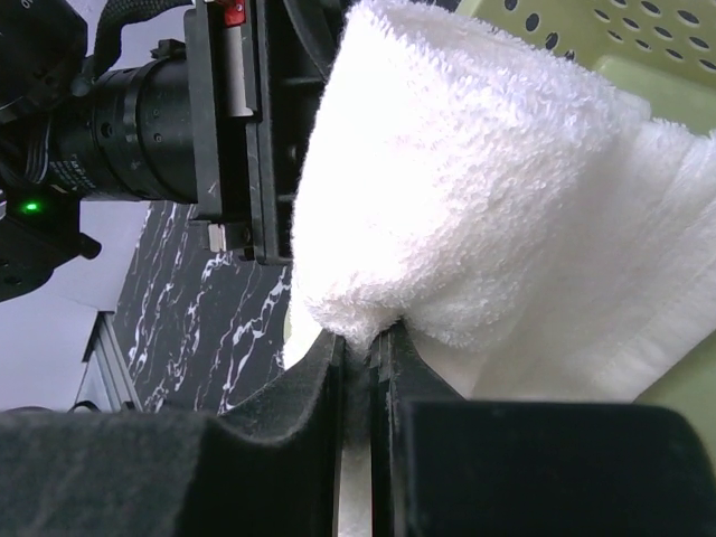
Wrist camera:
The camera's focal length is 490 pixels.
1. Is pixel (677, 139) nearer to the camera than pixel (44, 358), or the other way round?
Pixel (677, 139)
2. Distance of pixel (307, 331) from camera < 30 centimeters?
Yes
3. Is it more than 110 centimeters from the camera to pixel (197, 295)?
No
